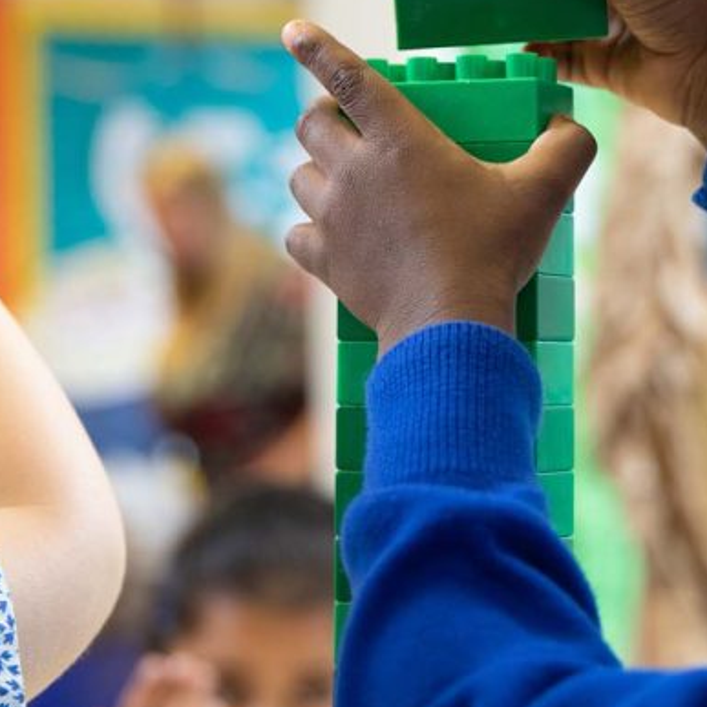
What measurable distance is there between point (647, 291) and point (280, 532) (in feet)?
1.24

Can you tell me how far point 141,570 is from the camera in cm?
255

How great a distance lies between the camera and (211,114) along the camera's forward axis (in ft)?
13.1

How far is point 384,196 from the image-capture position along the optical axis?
1.83 ft

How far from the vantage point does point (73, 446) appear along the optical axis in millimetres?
648

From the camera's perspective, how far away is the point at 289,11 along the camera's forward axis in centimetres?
414

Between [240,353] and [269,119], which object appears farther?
[269,119]

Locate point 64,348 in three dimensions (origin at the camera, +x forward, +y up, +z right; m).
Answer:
(3.84, 0.01, -0.59)

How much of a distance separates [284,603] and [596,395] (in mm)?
350

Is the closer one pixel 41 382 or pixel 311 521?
pixel 41 382

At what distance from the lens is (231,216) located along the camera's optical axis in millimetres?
3858

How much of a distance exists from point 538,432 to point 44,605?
0.17 m

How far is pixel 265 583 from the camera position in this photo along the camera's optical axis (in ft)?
4.72

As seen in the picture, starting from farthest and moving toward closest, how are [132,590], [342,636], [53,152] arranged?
[53,152]
[132,590]
[342,636]

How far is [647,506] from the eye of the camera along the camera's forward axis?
160cm

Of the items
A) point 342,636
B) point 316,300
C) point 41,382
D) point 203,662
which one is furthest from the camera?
point 316,300

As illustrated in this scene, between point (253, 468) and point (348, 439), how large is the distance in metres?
2.48

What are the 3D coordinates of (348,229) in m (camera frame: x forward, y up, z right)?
(0.56, 0.04, 0.00)

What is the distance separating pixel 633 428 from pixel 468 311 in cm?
107

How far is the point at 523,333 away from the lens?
612 mm

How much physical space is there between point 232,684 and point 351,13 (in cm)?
70

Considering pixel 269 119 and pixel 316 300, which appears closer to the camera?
pixel 316 300

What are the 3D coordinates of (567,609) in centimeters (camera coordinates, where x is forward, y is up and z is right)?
(50, -7, 6)
